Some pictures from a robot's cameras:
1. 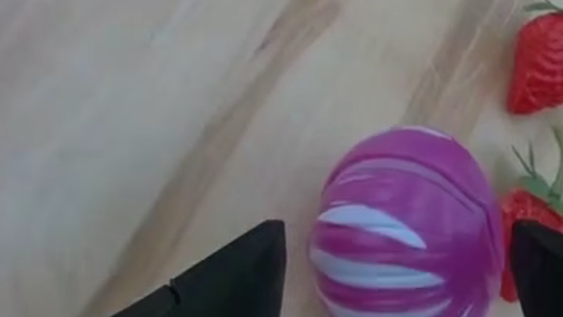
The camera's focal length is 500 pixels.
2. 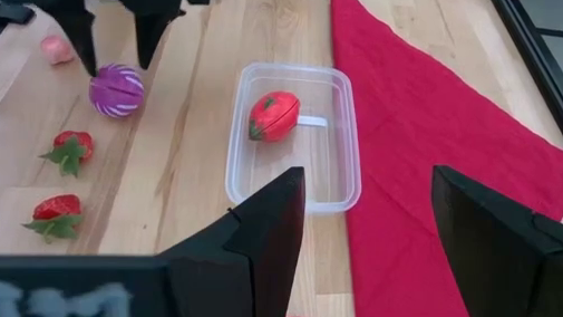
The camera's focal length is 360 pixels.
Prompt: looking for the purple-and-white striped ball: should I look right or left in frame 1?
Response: right

